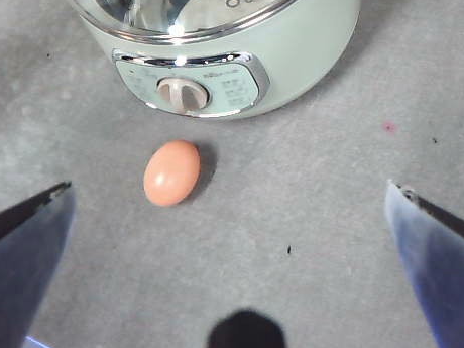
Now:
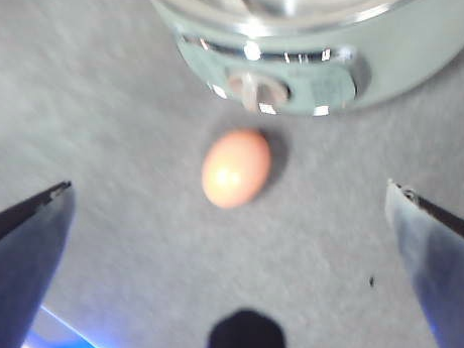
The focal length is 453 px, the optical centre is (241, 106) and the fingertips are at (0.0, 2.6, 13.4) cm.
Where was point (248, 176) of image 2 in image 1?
[182, 176]
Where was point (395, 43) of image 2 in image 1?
[281, 46]
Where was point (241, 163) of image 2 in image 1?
[175, 166]
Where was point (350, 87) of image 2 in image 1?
[253, 84]
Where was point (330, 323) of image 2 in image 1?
[258, 290]
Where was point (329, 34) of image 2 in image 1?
[230, 36]
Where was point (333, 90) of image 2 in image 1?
[240, 87]
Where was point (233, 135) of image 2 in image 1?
[167, 145]
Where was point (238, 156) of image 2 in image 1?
[172, 160]
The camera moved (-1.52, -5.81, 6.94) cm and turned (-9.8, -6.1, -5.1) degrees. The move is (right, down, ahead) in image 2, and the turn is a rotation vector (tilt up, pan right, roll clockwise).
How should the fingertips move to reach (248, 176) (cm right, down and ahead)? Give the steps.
In image 1: (182, 176)
Lens distortion: small
Corrected for the turn = (182, 176) rotated by (9.8, 6.1, 5.1) degrees = (229, 94)
Disparity in y = 94 - 176 = -82 px
Pixels from centre = 94 - 106 = -12 px
Depth = (focal length * move down - pixels from centre * move ahead) / disparity = (453 * (-5.81) - (-12) * 6.94) / (-82) = (-2631.93 - (-83.28)) / (-82) = -2548.65 / (-82) = 31.1 cm
Right of the camera = (x - centre x) * depth / focal length = (248 - 241) * 31.1 / 453 = 0.5 cm
Down from the camera = (y - centre y) * depth / focal length = (176 - 106) * 31.1 / 453 = 4.8 cm
Offset = (right, down, depth) - fingertips = (0.5, 4.8, 31.1) - (0.0, 2.6, 13.4) = (0.5, 2.2, 17.7) cm
Is that point where the fingertips would close? no
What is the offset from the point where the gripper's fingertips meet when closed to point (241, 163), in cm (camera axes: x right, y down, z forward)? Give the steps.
In image 1: (175, 166)
Lens distortion: small
Corrected for the turn = (175, 166) rotated by (9.8, 6.1, 5.1) degrees = (222, 84)
Disparity in y = 84 - 163 = -79 px
Pixels from centre = 84 - 106 = -22 px
Depth = (focal length * move down - pixels from centre * move ahead) / disparity = (453 * (-5.81) - (-22) * 6.94) / (-79) = (-2631.93 - (-152.68)) / (-79) = -2479.25 / (-79) = 31.4 cm
Right of the camera = (x - centre x) * depth / focal length = (241 - 241) * 31.4 / 453 = 0.0 cm
Down from the camera = (y - centre y) * depth / focal length = (163 - 106) * 31.4 / 453 = 4.0 cm
Offset = (right, down, depth) - fingertips = (0.0, 4.0, 31.4) - (0.0, 2.6, 13.4) = (0.0, 1.4, 18.0) cm
Is that point where the fingertips would close? no
